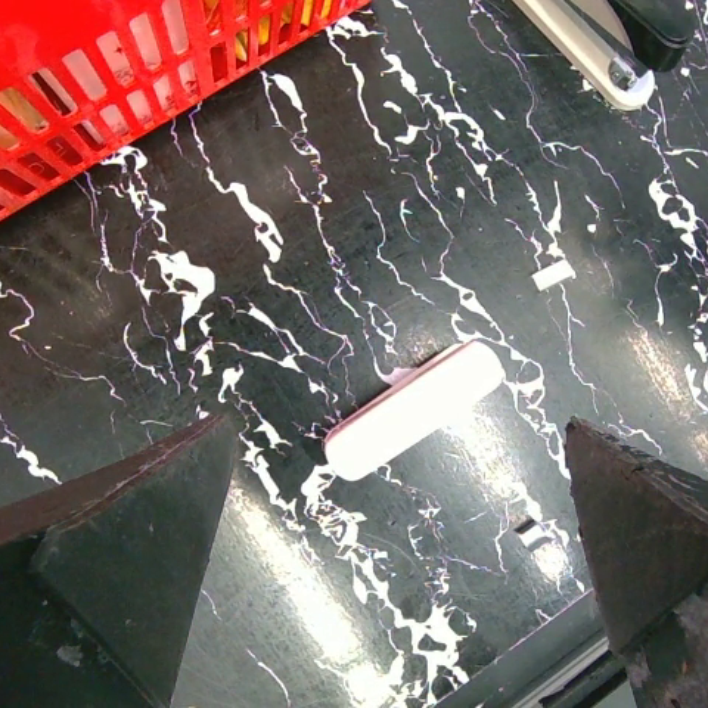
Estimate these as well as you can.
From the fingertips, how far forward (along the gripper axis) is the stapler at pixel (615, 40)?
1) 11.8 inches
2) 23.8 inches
1)
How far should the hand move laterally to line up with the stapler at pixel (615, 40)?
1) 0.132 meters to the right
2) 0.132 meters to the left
1)
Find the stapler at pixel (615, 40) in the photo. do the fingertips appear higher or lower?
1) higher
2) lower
2)
